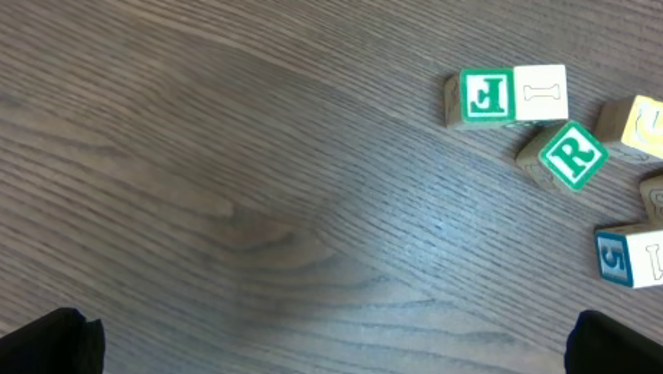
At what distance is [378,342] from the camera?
28.4 centimetres

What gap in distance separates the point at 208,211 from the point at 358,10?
0.154 metres

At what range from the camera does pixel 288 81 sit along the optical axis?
0.285m

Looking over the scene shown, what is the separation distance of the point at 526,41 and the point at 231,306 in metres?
0.244

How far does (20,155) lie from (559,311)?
341 millimetres

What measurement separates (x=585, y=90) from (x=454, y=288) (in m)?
0.148

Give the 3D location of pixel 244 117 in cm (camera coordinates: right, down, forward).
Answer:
(-5.3, -4.2, 28.3)

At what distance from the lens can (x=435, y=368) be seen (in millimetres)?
286

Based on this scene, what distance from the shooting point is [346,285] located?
0.932 ft

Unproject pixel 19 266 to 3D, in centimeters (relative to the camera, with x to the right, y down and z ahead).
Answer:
(-18.8, 4.8, 27.5)

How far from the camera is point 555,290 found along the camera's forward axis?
290 millimetres

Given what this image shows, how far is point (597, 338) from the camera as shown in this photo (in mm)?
83

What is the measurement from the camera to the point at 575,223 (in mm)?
292

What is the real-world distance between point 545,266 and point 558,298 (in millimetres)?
21

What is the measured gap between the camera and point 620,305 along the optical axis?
292 millimetres

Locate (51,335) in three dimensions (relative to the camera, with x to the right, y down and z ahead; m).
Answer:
(-0.052, 0.028, 0.086)

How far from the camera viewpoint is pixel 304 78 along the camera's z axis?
28.5cm

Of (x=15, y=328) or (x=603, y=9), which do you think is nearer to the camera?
(x=15, y=328)

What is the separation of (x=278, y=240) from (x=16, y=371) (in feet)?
0.680
